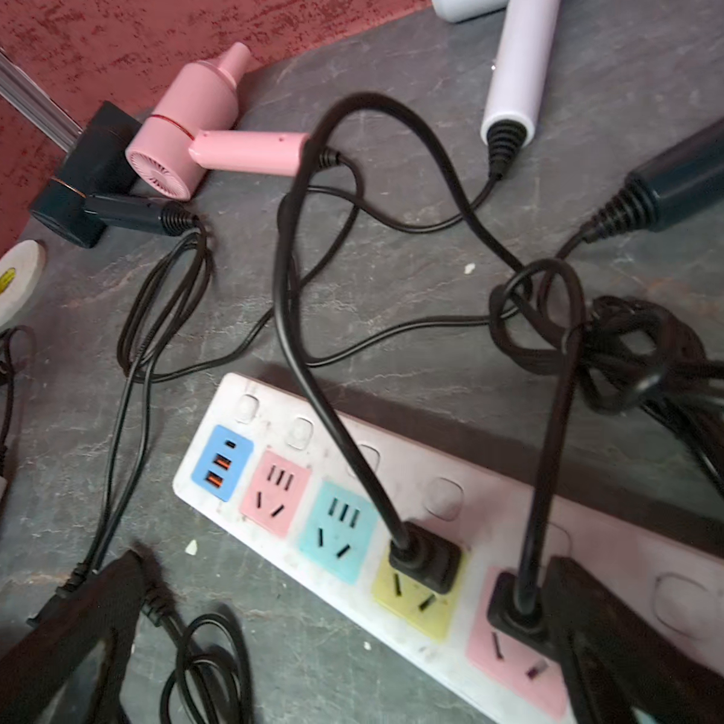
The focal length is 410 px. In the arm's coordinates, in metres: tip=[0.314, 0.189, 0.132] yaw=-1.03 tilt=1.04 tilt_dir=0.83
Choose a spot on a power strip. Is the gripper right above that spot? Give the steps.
Power strip: pixel (709, 601)
Spot straight below the gripper: (435, 593)
Offset right in the image ≈ 0.087 m
Offset up in the image ≈ -0.002 m
Image right, in the arm's axes = (cos(yaw), sin(yaw)) = (cos(-1.03), sin(-1.03)) = (0.515, -0.857)
Image up, in the arm's axes = (-sin(yaw), cos(yaw)) = (0.857, 0.515)
Move = offset right × image right + offset up × image up = 0.087 × (0.515, -0.857) + (-0.002) × (0.857, 0.515) = (0.043, -0.076) m
New position = tip + move = (0.314, 0.189) + (0.043, -0.076) = (0.357, 0.113) m
Distance to move = √(0.043² + (-0.076)²) = 0.087 m
Lined up (within 0.02 m)? 0.087 ≥ 0.02, so no
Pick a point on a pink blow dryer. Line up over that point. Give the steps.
Pink blow dryer: pixel (189, 119)
Spot straight below the gripper: (435, 593)
Offset right in the image ≈ -0.191 m
Offset up in the image ≈ 0.372 m
Image right, in the arm's axes = (cos(yaw), sin(yaw)) = (cos(-1.03), sin(-1.03)) = (0.515, -0.857)
Image up, in the arm's axes = (-sin(yaw), cos(yaw)) = (0.857, 0.515)
Move = offset right × image right + offset up × image up = -0.191 × (0.515, -0.857) + 0.372 × (0.857, 0.515) = (0.220, 0.355) m
New position = tip + move = (0.314, 0.189) + (0.220, 0.355) = (0.534, 0.544) m
Distance to move = √(0.220² + 0.355²) = 0.418 m
Lined up before moving (within 0.02 m)? 0.418 ≥ 0.02, so no
